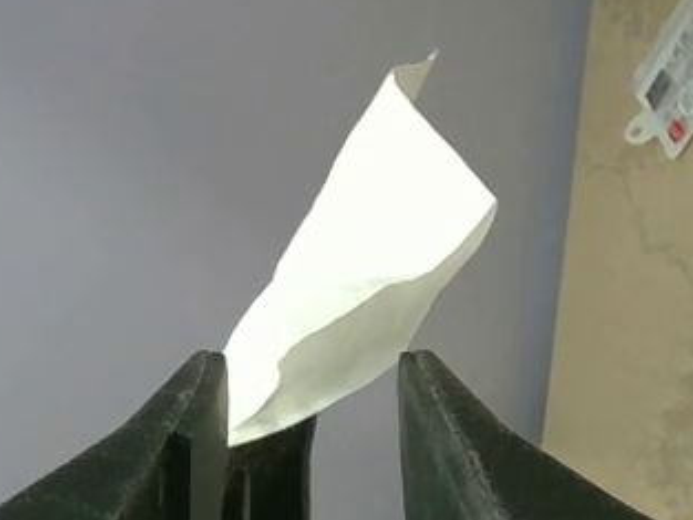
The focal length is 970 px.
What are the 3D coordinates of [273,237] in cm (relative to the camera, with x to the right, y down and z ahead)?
(-5.7, -1.7, 73.9)

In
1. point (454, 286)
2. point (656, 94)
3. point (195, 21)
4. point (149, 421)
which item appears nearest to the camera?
point (149, 421)

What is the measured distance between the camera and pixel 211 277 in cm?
73.0

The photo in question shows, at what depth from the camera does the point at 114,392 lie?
0.724 metres

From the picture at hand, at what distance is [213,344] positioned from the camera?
2.410 ft

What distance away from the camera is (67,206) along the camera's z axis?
69.8cm

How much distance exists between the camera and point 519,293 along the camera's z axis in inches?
31.37

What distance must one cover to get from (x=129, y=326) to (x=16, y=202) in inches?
4.80

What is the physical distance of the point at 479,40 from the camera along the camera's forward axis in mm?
767

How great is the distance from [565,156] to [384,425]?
265mm

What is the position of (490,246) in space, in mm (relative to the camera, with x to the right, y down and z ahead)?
(116, -11, 787)

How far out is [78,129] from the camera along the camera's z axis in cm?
69.5

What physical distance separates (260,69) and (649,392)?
363 millimetres

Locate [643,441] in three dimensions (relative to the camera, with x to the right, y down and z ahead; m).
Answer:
(0.201, 0.123, 0.656)

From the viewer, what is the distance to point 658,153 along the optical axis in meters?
0.663

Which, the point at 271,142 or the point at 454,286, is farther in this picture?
the point at 454,286

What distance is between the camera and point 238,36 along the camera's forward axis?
718mm

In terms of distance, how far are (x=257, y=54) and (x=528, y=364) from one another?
0.335 metres

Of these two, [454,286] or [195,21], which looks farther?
[454,286]

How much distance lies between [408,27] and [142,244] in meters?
0.264

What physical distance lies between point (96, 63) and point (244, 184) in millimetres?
139

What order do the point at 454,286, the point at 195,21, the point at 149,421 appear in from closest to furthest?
the point at 149,421
the point at 195,21
the point at 454,286

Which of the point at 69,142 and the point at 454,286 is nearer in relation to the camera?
the point at 69,142
